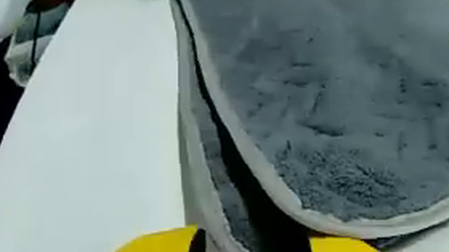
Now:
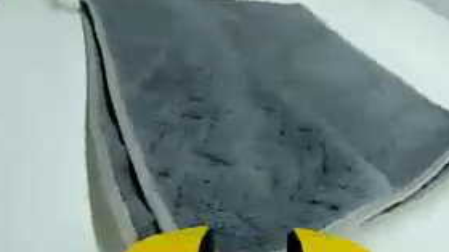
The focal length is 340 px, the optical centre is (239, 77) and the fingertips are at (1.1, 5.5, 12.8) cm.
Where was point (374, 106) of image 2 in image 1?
out of view
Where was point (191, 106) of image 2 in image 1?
[293, 73]
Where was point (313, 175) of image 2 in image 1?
[446, 132]
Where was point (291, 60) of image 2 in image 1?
[401, 13]
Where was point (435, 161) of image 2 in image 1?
out of view
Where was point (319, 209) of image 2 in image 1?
out of view
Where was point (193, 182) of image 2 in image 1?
[301, 154]
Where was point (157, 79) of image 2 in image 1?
[252, 50]
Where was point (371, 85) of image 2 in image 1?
out of view
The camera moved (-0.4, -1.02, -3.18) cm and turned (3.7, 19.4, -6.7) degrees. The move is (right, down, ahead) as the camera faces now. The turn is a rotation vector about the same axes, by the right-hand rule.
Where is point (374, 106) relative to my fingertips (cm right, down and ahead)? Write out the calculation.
Same point in image 1: out of view, so can't triangulate
Depth: about 31.0 cm
Right of the camera: about 13.0 cm
Down from the camera: about 2.8 cm
From the fingertips = (right, down, depth) - fingertips = (13.0, 2.8, 31.0) - (1.1, 5.5, 12.8) = (11.9, -2.7, 18.2) cm
If I closed now, would that point be between the fingertips? no
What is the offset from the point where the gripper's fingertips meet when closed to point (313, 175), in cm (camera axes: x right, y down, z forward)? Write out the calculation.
Same point in image 1: (446, 132)
Lens distortion: too large to triangulate
Depth: about 21.1 cm
Right of the camera: about 4.8 cm
Down from the camera: about 6.4 cm
From the fingertips = (right, down, depth) - fingertips = (4.8, 6.4, 21.1) - (1.1, 5.5, 12.8) = (3.7, 0.9, 8.3) cm
If I closed now, would that point be between the fingertips? no
